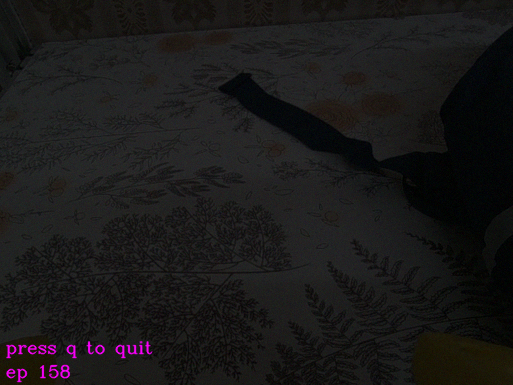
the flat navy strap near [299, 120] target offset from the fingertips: right 4.8 cm, up 2.2 cm, forward 19.1 cm
